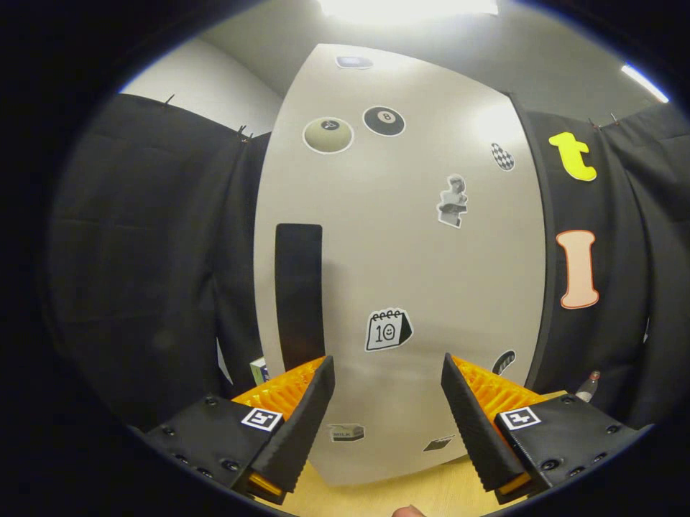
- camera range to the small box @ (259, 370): 47.4 cm.
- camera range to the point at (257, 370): 47.7 cm.
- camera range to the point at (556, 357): 47.5 cm.
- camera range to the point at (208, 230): 84.8 cm.
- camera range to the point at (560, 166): 50.7 cm.
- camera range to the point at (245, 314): 82.7 cm.
